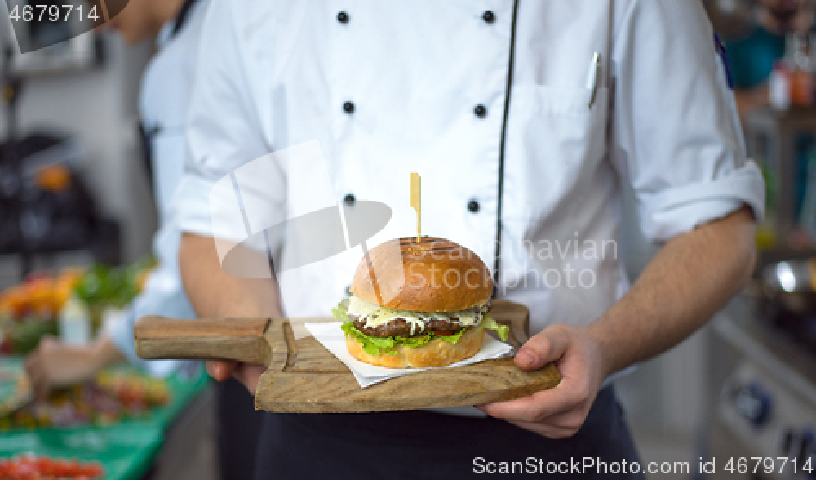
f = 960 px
The depth offset of point x=252, y=262 relative to the wooden cutting board near x=327, y=376 is 5 in.
The distance from the camera to the sesame-free bun near x=423, y=276 is 28 in.
The depth of the wooden skewer near x=416, y=204 is 26 in.
In this image, the depth of the bottom bun near x=423, y=353 is roughly 29 in.
Of point x=430, y=399 and point x=593, y=281, the camera is closer to point x=430, y=399.
Straight-line distance, the wooden skewer near x=416, y=204 to the bottom bun near x=423, y=353: 5 in.
